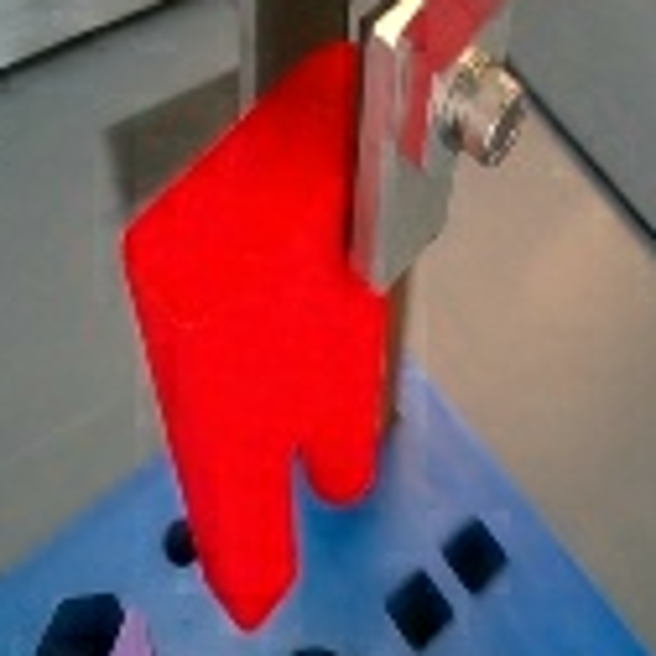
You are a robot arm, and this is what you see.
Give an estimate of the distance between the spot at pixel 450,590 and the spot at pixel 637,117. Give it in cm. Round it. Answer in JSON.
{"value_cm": 30}
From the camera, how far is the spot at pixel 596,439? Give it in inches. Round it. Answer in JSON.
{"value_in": 18}
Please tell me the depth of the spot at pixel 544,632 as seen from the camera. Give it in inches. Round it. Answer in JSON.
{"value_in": 13}
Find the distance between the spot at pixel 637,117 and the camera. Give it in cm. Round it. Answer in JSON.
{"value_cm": 54}
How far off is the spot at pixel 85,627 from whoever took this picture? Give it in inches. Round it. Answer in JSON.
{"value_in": 14}
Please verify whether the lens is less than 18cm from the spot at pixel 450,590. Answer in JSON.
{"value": false}
